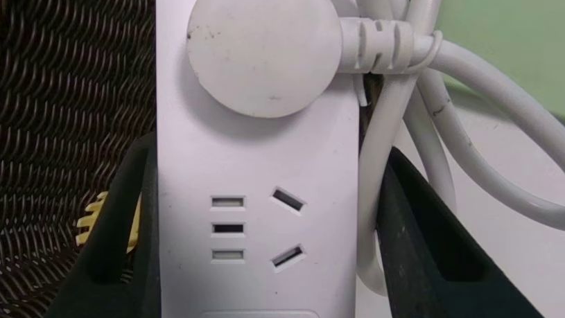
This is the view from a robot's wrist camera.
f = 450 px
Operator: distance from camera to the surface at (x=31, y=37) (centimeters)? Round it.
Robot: 22 centimeters.
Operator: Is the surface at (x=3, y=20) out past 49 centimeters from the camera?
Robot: No.
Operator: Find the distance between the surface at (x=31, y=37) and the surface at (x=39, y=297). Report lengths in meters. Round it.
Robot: 0.15 meters.
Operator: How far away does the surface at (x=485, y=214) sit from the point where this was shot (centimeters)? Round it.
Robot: 25 centimeters.
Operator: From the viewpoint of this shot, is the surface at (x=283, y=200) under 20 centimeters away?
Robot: Yes.
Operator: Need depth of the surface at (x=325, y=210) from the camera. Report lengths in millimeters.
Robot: 116 millimeters.
